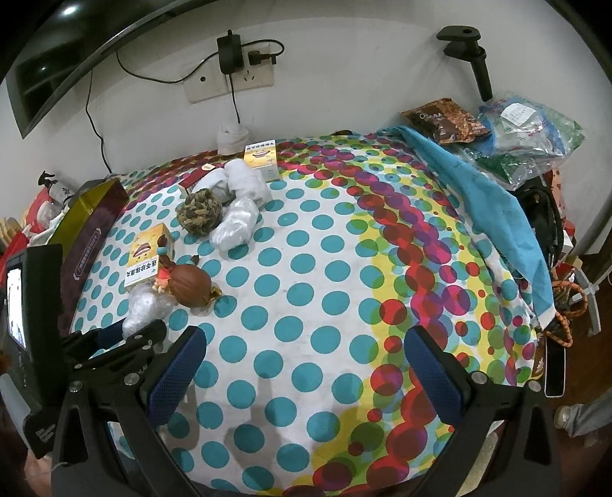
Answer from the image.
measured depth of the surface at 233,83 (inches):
13
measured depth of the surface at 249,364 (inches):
7
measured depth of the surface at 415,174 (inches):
12
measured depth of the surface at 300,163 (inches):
14
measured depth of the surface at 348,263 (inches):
9
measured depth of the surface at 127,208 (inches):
14
